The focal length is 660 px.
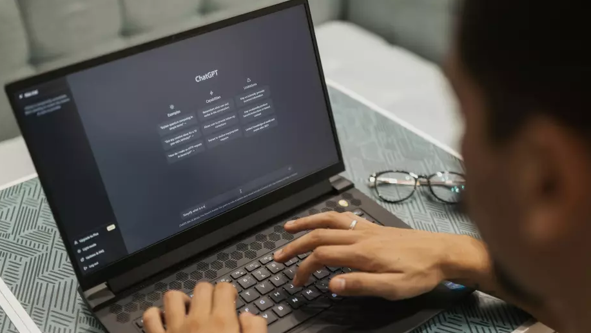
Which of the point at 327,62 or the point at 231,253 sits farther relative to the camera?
the point at 327,62

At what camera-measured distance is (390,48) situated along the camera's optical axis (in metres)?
1.69

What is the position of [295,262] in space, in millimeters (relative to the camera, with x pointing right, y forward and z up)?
(0, 835, -123)

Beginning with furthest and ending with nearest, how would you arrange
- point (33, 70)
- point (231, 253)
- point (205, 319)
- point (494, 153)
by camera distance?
point (33, 70), point (231, 253), point (205, 319), point (494, 153)

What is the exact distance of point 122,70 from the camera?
77 centimetres

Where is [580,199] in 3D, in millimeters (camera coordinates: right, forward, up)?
(168, 378, -19)

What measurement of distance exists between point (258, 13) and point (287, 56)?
7cm

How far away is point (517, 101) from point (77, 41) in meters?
1.14

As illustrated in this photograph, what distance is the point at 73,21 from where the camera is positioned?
4.35ft

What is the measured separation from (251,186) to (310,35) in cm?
22

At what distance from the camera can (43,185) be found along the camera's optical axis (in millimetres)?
718

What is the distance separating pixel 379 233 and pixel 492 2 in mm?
474

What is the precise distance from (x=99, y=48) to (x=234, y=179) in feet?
2.22

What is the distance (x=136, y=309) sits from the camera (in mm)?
781

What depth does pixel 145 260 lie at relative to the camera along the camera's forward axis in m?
0.81

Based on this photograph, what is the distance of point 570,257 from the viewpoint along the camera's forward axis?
1.34ft

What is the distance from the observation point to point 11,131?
1359 mm

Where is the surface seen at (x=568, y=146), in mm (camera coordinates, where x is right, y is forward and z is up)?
(157, 370, 11)

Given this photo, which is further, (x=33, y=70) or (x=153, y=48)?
(x=33, y=70)

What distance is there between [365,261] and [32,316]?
41 cm

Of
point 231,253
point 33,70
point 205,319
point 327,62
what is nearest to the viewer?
point 205,319

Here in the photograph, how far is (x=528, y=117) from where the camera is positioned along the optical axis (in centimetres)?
38
